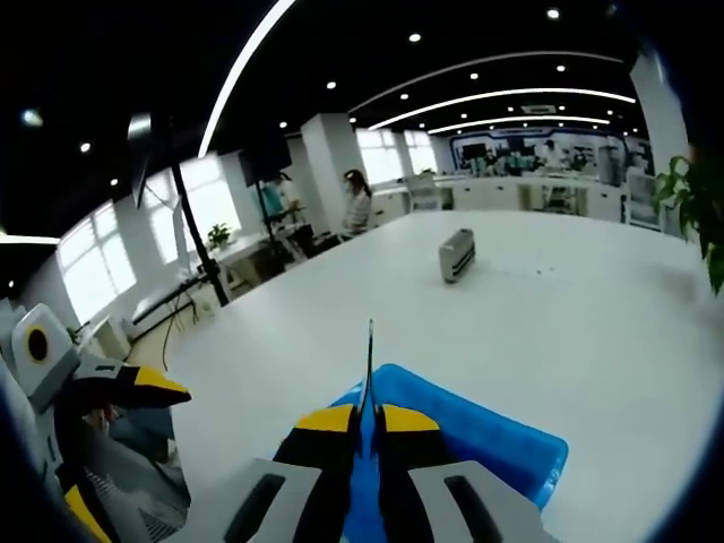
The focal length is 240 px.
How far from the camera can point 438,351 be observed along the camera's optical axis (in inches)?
10.67

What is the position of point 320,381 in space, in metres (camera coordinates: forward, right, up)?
(0.273, -0.054, -0.111)

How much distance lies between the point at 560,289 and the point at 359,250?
577 mm

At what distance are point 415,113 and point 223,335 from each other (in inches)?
225.79

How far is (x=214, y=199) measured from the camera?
342.5 centimetres

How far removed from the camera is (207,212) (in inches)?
132.86

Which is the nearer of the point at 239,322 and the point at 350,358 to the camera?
the point at 350,358

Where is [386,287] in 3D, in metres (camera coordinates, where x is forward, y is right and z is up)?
(0.461, 0.041, 0.005)

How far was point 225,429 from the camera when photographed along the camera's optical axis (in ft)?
0.718

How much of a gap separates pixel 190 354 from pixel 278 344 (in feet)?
0.791

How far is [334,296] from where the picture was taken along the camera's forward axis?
482 millimetres

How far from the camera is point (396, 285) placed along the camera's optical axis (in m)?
0.457

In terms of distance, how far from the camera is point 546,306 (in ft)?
0.902

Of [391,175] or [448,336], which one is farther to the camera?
[391,175]

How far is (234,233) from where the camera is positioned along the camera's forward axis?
3805 millimetres

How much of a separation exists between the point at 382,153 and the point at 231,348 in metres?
5.968

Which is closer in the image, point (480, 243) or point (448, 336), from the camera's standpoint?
point (448, 336)

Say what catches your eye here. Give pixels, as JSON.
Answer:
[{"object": "tweezers", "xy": [370, 362]}]
